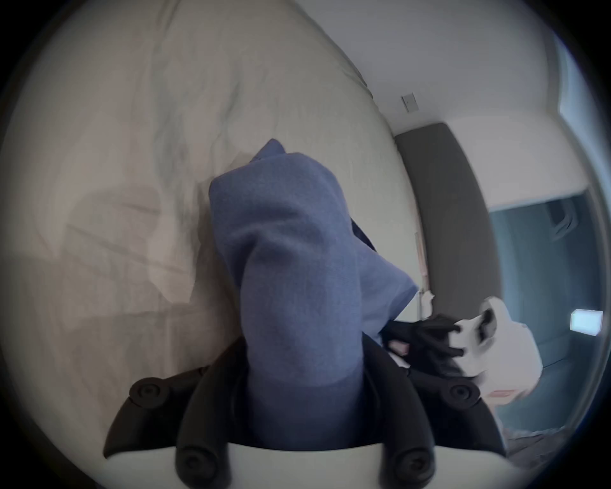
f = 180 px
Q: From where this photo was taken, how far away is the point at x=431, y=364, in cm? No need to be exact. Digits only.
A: 12
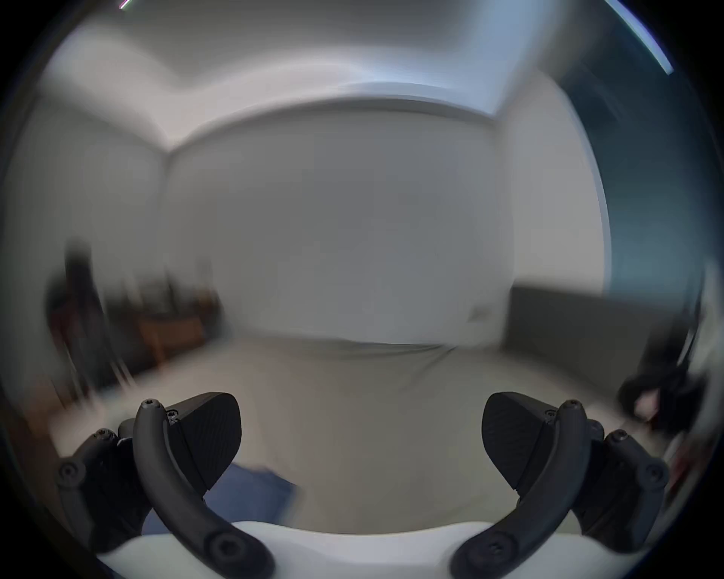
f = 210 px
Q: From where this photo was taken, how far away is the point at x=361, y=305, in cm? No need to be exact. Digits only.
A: 146
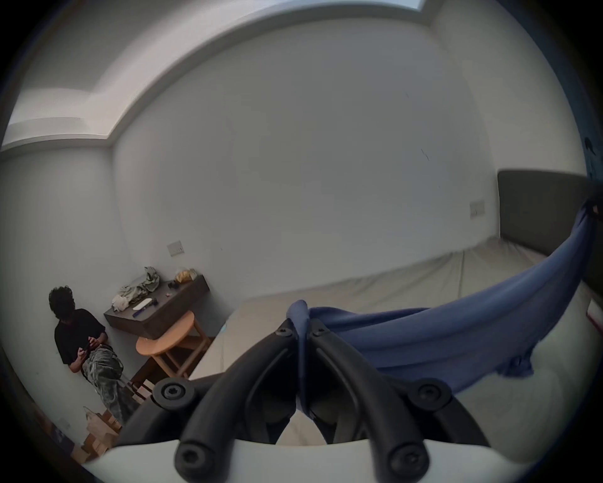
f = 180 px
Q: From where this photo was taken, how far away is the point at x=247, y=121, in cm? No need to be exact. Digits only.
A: 86
